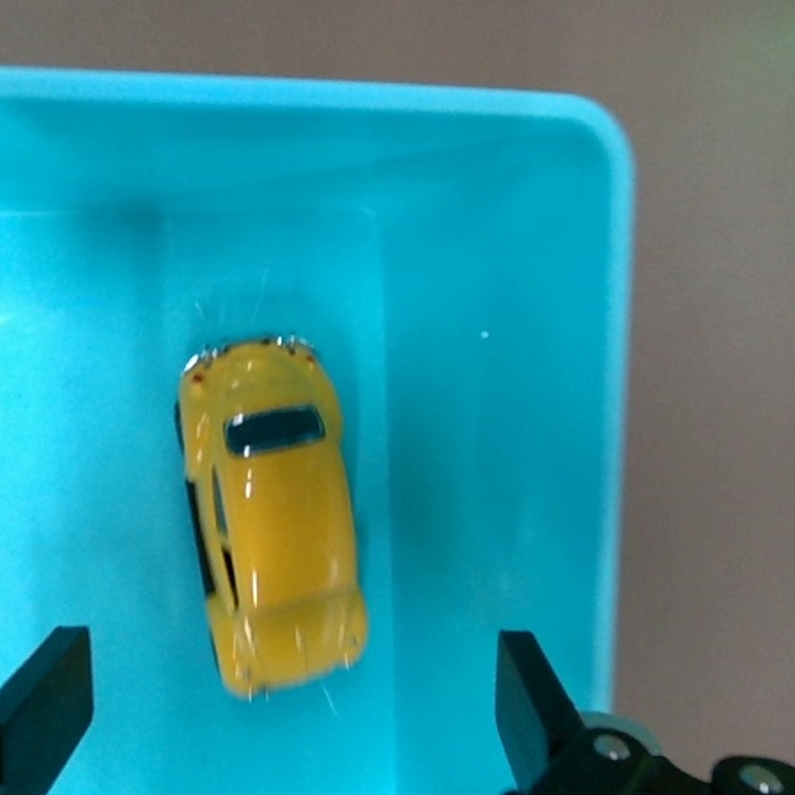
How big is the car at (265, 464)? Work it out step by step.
Physical span ≈ 9.9 cm
Endpoints: (250, 341), (293, 684)
Span in the image = √((293 − 250)² + (684 − 341)²) = 346 px
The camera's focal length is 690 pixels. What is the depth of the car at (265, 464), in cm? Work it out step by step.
Distance from the camera = focal length × physical span ÷ span in the image = 690 × 9.9 ÷ 346 = 19.7 cm
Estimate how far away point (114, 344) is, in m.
0.193
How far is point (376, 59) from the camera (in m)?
0.208
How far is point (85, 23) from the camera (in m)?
0.182
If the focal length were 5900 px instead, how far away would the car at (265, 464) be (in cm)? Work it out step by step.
Distance from the camera = focal length × physical span ÷ span in the image = 5900 × 9.9 ÷ 346 = 168.8 cm
